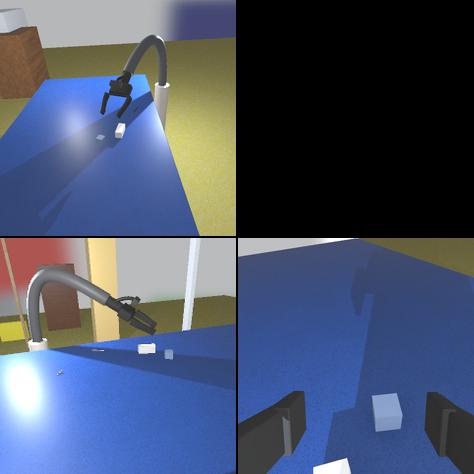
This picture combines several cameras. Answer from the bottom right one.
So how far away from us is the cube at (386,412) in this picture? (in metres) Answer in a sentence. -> From the lens, the cube at (386,412) is about 0.204 m away.
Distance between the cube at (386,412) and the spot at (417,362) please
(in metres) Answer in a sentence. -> The cube at (386,412) and the spot at (417,362) sit about 0.124 m from each other.
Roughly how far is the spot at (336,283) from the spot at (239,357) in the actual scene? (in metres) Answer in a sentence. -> The vector from the spot at (336,283) to the spot at (239,357) has a length of 0.353 m.
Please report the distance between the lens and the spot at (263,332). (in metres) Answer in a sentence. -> The spot at (263,332) sits 0.401 m from the camera.
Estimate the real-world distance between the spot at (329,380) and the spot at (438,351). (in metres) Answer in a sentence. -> The 3D distance between the spot at (329,380) and the spot at (438,351) comes to 0.185 m.
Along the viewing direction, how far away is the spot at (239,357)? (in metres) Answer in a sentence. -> In this image, the depth of the spot at (239,357) is roughly 0.345 m.
